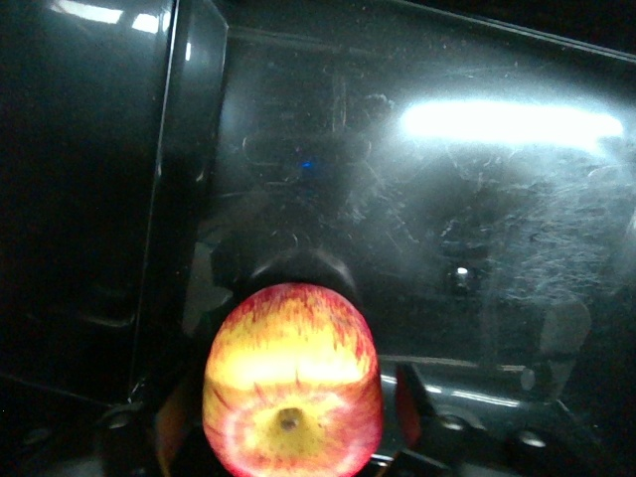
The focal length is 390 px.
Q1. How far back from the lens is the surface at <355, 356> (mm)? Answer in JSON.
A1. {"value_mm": 131}

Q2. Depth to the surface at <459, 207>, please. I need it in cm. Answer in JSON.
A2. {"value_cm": 17.6}

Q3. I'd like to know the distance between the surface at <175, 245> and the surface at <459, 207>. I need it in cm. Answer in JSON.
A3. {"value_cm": 13.3}

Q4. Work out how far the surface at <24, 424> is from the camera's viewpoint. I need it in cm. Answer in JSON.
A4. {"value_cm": 20.6}

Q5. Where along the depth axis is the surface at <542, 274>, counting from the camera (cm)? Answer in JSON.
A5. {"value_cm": 18.3}

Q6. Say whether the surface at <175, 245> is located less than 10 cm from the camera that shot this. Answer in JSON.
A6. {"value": false}

